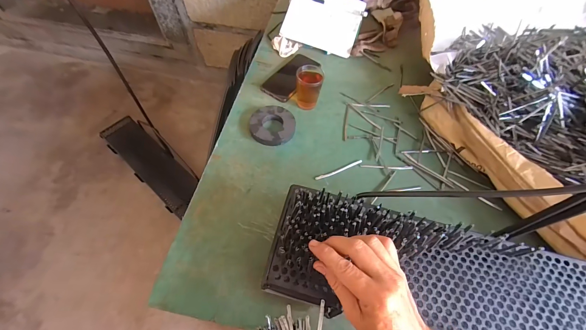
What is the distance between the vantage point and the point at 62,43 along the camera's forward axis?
1521 mm

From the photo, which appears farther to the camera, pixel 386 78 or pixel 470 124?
pixel 386 78

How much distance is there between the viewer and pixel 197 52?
4.437 ft

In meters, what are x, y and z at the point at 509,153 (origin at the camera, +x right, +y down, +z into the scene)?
(0.384, -0.020, 0.458)

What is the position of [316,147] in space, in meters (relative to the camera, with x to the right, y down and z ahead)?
(0.048, -0.037, 0.541)

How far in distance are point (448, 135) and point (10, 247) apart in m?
1.527

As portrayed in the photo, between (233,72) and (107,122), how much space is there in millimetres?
1089

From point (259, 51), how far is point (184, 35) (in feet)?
2.679

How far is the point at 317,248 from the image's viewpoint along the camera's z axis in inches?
10.60

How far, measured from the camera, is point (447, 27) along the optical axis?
2.633 ft

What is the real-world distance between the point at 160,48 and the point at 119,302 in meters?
1.215

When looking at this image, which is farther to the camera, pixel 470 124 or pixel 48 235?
pixel 48 235

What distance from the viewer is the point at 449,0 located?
91.1 cm

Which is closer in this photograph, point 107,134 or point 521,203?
point 521,203

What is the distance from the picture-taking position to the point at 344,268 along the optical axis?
247mm

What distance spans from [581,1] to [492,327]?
114.1 cm

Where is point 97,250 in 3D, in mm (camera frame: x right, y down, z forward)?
(-749, 327, 993)

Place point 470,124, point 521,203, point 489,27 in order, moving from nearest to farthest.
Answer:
point 521,203
point 470,124
point 489,27

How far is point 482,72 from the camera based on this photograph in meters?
0.549

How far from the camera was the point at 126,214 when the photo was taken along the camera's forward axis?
3.402 ft

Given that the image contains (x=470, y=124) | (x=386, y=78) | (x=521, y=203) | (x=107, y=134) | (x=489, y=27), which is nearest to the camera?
(x=521, y=203)

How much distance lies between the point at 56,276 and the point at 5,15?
1516 millimetres

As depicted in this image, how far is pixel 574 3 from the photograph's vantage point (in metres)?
0.846
